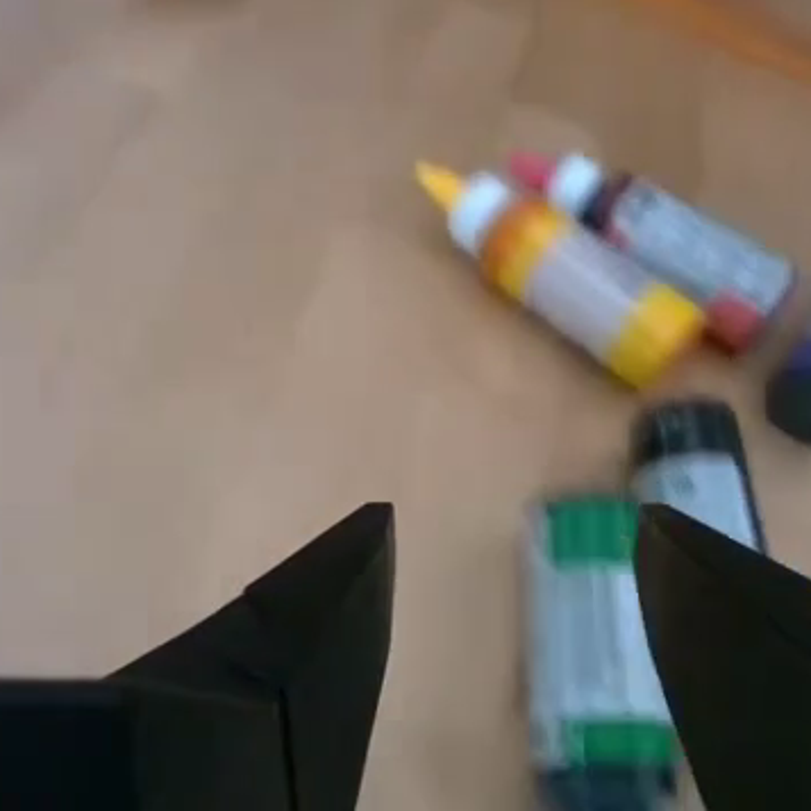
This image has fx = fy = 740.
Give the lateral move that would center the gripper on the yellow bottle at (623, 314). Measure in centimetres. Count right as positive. 5.0
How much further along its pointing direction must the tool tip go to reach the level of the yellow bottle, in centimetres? 14.9
